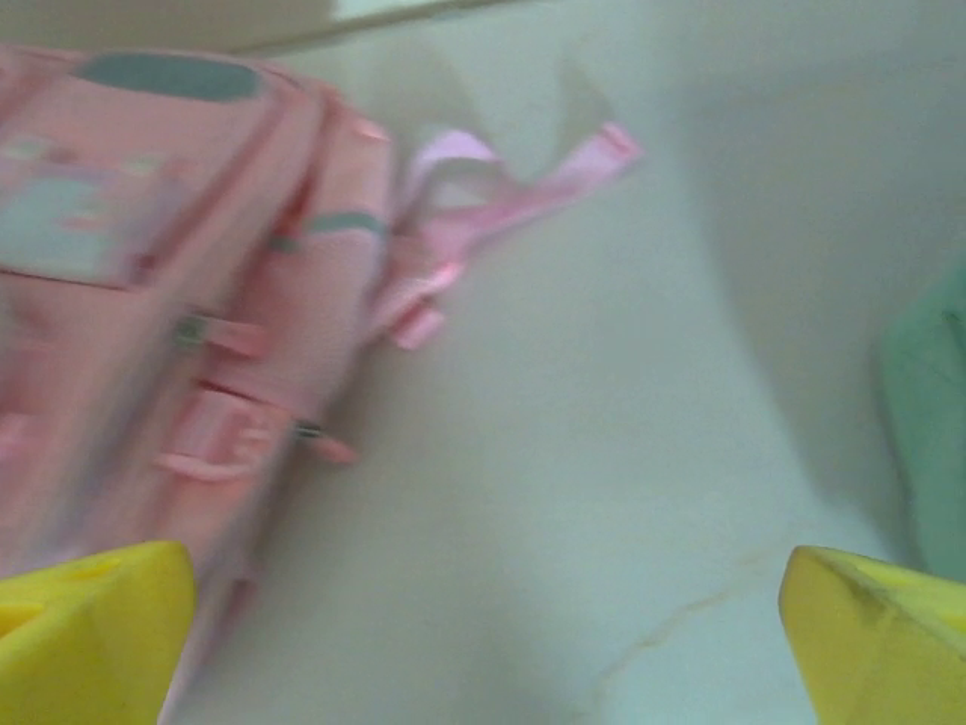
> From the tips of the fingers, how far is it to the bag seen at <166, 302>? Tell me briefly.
Around 192 mm, I'd say.
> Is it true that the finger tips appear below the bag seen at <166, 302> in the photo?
Yes.
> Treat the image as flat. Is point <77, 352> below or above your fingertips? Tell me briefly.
Point <77, 352> appears above the fingertips in the image.
